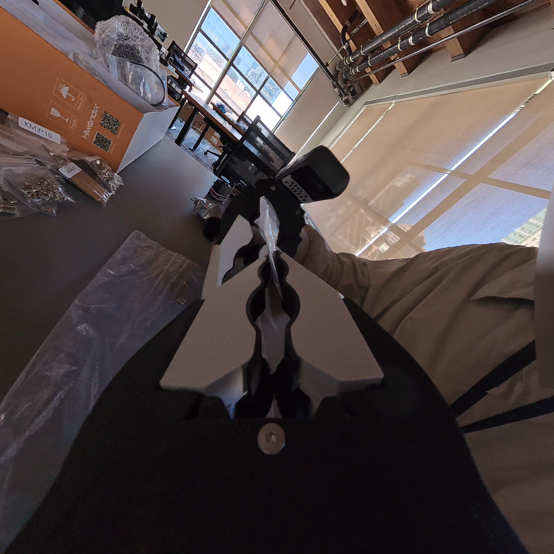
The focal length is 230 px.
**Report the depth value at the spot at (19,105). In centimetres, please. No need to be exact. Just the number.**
24

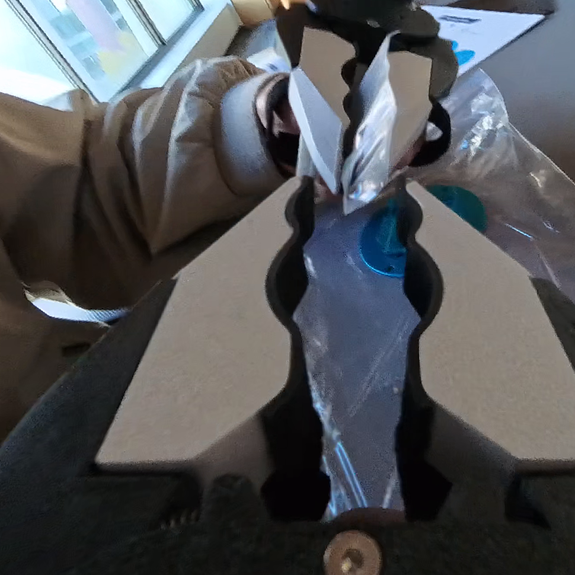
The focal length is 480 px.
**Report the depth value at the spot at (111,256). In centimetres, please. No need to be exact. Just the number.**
50

